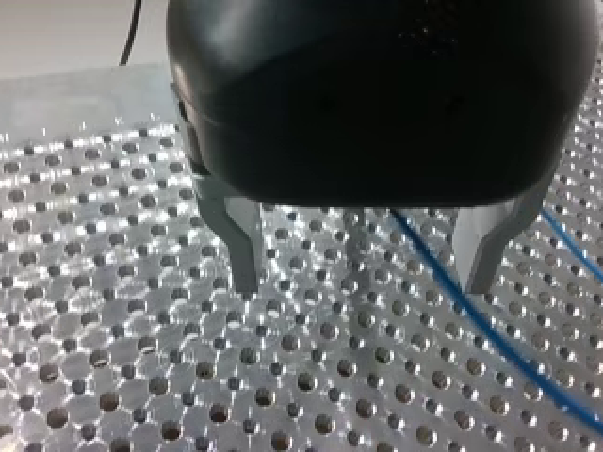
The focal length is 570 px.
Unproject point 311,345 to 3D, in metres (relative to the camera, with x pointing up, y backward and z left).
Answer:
(-0.056, -0.266, -0.005)

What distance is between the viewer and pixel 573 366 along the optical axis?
0.278 m

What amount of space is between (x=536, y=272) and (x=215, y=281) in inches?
6.87

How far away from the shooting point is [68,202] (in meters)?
0.297

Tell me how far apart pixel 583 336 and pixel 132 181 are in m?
0.250

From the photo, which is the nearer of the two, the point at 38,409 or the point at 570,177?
the point at 38,409

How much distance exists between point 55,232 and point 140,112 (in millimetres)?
96

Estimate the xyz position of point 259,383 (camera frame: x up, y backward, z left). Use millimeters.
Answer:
(-69, -251, 19)

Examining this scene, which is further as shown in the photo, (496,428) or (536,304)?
(536,304)

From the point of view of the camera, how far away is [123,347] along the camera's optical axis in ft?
0.831

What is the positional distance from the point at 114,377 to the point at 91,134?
0.486 feet

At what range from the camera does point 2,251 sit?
0.903 ft

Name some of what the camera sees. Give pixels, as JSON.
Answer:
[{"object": "blue cable", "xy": [481, 330]}]

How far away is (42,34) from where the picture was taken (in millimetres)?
409

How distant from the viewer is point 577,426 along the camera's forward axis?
25.9 centimetres

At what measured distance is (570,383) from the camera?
0.273 metres

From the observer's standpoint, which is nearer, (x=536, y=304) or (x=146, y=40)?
(x=536, y=304)

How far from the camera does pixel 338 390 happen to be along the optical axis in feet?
0.834
